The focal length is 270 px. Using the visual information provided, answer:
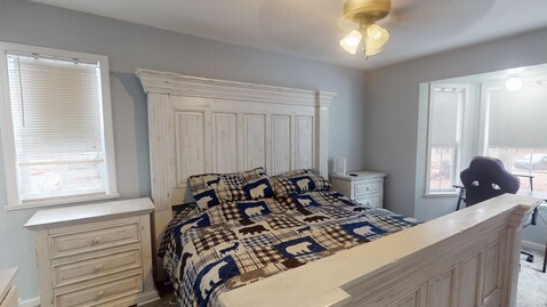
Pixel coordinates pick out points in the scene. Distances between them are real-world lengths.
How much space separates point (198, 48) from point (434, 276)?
273cm

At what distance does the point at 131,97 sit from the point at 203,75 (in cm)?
68

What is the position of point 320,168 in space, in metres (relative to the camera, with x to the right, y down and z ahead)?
(0.63, 0.19, 3.38)

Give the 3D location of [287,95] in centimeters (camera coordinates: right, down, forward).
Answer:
(19, -68, 314)

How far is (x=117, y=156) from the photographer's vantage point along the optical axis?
2.52 metres

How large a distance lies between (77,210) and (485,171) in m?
3.67

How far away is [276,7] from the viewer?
2.05 m

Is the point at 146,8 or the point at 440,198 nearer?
the point at 146,8

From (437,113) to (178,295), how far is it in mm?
3556

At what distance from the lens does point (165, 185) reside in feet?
8.45

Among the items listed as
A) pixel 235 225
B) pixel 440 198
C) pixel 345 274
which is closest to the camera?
pixel 345 274

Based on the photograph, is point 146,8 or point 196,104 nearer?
point 146,8

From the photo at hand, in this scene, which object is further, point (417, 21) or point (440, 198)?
point (440, 198)

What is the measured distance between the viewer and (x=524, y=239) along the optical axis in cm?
287

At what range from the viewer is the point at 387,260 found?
93 centimetres

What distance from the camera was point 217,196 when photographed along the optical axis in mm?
2452

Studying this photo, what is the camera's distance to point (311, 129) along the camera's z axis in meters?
3.35

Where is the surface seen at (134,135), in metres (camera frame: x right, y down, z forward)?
(-1.22, -0.16, 2.57)

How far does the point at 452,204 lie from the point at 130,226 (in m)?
3.76

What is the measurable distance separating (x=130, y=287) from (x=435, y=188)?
3.62m

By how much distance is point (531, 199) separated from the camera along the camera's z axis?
170 centimetres

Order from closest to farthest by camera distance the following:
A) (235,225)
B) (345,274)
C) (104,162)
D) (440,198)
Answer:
1. (345,274)
2. (235,225)
3. (104,162)
4. (440,198)

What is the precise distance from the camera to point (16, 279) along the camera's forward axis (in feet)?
7.62
